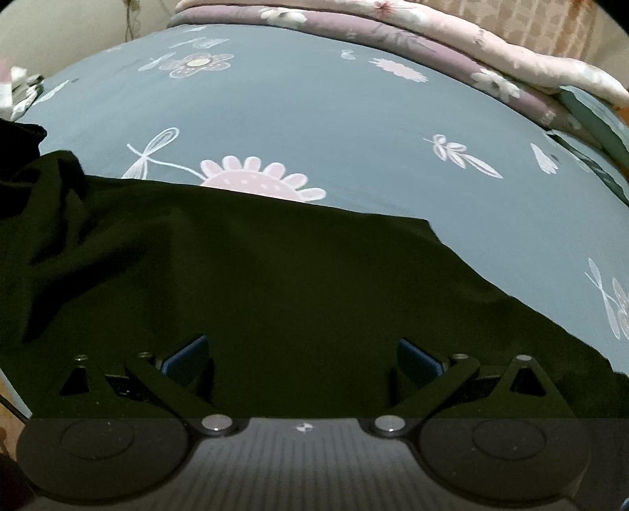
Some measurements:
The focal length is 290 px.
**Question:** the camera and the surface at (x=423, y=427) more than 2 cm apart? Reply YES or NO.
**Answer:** YES

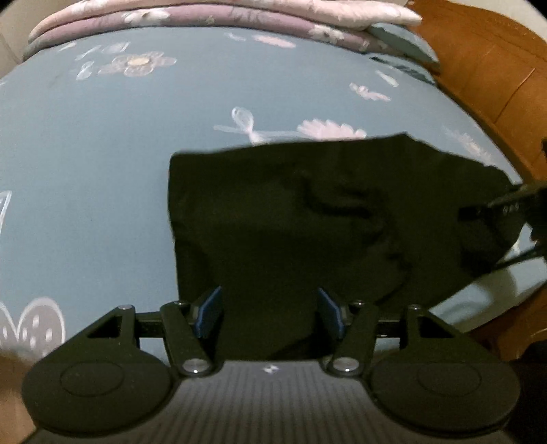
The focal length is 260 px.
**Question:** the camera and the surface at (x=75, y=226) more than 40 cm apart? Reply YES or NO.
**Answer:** NO

